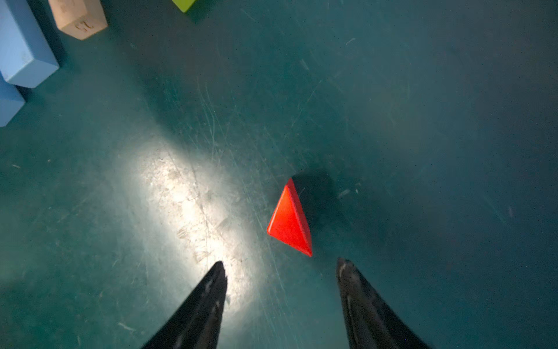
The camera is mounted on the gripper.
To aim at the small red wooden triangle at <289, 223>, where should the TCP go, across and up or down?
Right: 0.2 cm and up: 1.7 cm.
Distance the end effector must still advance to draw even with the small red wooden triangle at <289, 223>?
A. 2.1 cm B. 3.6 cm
A
